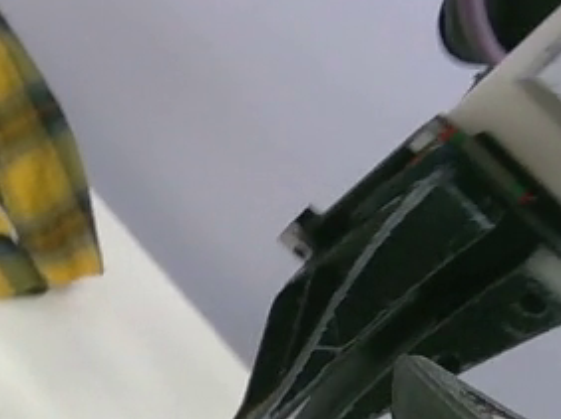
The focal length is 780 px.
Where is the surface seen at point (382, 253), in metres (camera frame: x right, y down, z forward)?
(0.030, 0.013, 0.233)

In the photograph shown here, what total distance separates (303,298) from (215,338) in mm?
494

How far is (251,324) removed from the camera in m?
0.832

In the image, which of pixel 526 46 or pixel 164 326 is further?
pixel 164 326

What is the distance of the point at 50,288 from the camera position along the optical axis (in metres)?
0.591

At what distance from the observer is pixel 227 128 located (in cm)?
81.1

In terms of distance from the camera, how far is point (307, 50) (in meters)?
0.782

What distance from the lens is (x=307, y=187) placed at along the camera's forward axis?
799 mm

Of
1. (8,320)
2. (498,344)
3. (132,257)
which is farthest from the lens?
(132,257)

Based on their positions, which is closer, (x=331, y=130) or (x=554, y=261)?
(x=554, y=261)

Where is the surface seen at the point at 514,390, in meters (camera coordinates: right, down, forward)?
(0.229, 0.179, 0.780)

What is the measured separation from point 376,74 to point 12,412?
0.474 m

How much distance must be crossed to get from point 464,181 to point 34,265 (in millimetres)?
428

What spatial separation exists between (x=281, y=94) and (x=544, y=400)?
1.301 ft

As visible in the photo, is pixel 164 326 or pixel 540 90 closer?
pixel 540 90

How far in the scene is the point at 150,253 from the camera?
0.849 meters

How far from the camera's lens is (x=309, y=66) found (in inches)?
30.84

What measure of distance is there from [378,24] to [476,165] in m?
0.561

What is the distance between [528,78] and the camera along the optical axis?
210mm

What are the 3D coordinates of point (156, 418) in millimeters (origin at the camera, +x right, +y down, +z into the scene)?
(-95, 159, 577)

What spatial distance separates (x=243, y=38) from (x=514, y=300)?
0.611 meters

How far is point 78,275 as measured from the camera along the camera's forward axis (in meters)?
0.587

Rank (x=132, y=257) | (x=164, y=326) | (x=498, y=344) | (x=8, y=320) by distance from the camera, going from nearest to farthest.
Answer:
(x=498, y=344) < (x=8, y=320) < (x=164, y=326) < (x=132, y=257)
